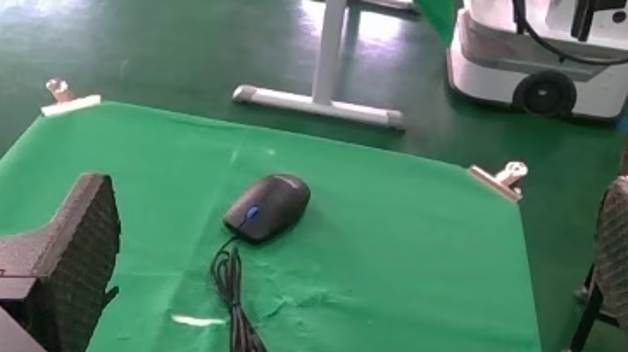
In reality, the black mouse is 6.3cm wide.
